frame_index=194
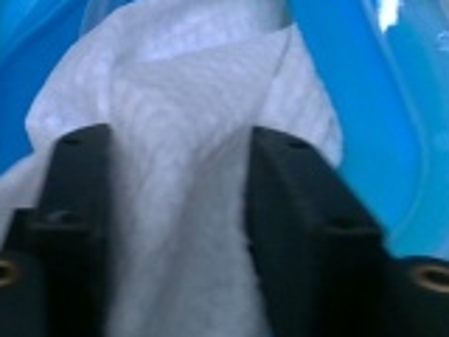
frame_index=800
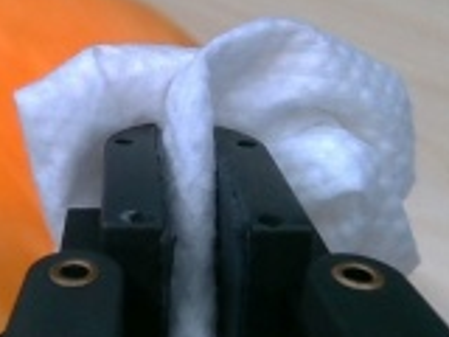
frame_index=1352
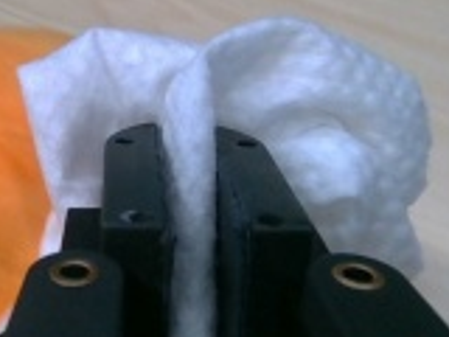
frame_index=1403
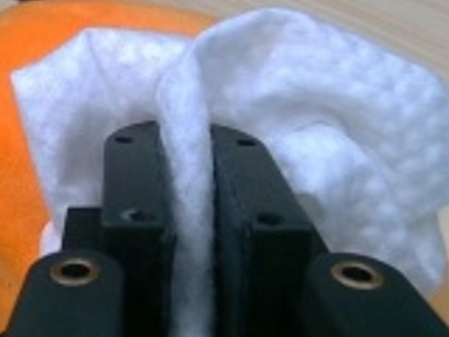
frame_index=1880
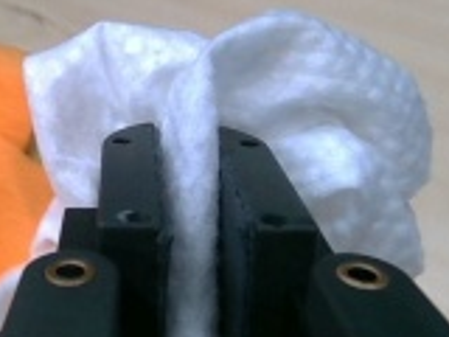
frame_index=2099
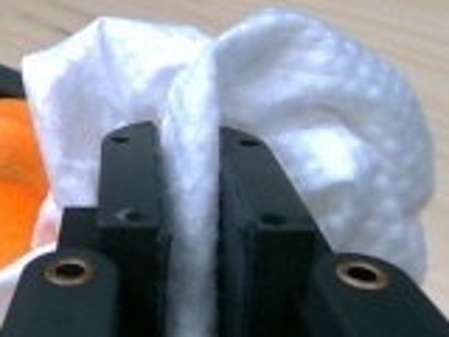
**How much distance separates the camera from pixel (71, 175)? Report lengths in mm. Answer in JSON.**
{"estimate_mm": 106}

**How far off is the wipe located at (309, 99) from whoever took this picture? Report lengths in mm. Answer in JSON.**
{"estimate_mm": 109}

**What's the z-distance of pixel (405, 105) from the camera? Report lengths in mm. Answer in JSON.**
{"estimate_mm": 117}

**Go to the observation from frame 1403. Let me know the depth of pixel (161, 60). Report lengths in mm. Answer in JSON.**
{"estimate_mm": 98}

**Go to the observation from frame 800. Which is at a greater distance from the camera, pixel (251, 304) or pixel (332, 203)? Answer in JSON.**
{"estimate": "pixel (332, 203)"}

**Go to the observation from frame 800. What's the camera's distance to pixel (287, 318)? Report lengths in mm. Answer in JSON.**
{"estimate_mm": 76}

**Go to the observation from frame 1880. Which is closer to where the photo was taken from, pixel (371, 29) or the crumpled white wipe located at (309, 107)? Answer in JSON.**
{"estimate": "crumpled white wipe located at (309, 107)"}

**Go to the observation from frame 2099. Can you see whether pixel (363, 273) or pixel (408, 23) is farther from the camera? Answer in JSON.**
{"estimate": "pixel (408, 23)"}

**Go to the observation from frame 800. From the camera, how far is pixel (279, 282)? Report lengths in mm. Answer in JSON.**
{"estimate_mm": 74}

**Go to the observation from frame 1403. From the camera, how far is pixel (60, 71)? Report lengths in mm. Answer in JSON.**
{"estimate_mm": 98}

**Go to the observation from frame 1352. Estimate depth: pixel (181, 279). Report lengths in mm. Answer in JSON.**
{"estimate_mm": 86}

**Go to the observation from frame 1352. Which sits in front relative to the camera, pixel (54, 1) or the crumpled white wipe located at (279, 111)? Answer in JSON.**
{"estimate": "crumpled white wipe located at (279, 111)"}

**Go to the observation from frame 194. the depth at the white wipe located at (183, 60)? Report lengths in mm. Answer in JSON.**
{"estimate_mm": 117}

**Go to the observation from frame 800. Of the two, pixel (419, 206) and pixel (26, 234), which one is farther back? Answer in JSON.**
{"estimate": "pixel (419, 206)"}

